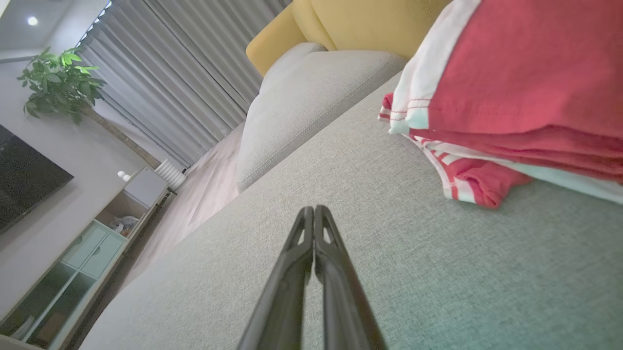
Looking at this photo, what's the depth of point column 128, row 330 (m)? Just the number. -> 0.33
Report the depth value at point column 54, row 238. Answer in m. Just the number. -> 1.92
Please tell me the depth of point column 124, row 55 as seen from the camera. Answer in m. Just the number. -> 3.00
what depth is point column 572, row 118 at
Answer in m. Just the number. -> 0.10
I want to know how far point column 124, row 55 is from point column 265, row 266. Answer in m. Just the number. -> 4.12
